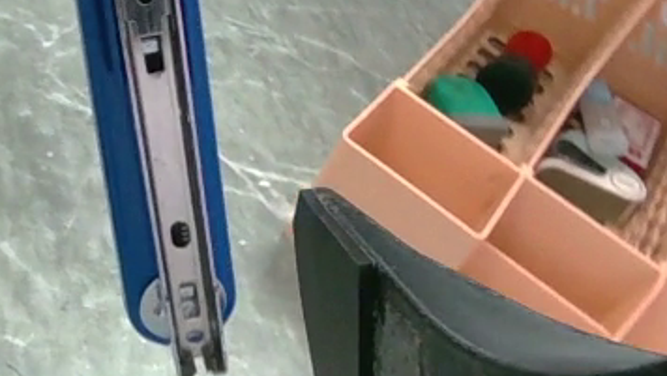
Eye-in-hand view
> Find the distance between the surface at (14, 199) and the camera. Use centimetres. Number only.
42.1
> Find the distance between the surface at (139, 371) and the surface at (30, 219). Use centimetres. Number only.
10.0
> Camera-to-surface at (68, 146) range, in centimetres? Number only.
45.7
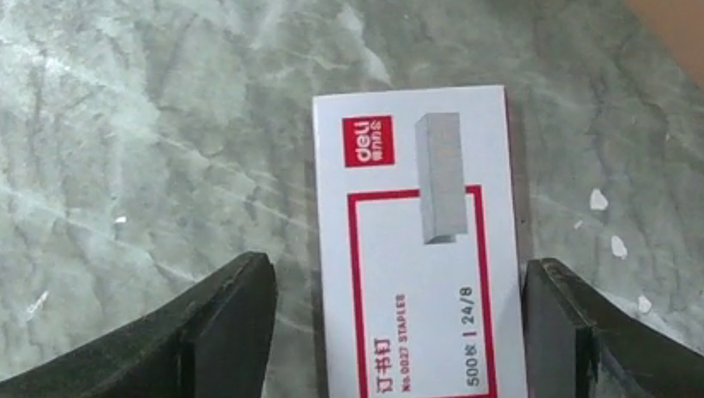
> Find the distance between the surface at (142, 262) and the camera. Use centimetres. Number only.
16.0
> Find the distance between the surface at (142, 262) and the surface at (651, 11). Use centimetres. Number only.
11.9
> Camera-to-surface at (178, 84) range, in centimetres? Number only.
16.2
